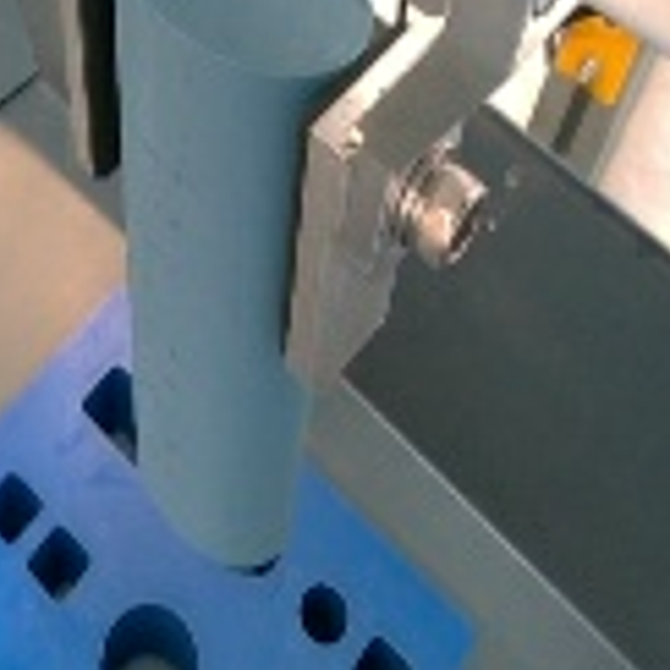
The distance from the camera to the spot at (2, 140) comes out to 553 mm.
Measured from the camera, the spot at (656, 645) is 463 mm away.
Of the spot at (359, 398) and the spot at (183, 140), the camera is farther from the spot at (359, 398).
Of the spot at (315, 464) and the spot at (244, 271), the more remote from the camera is the spot at (315, 464).
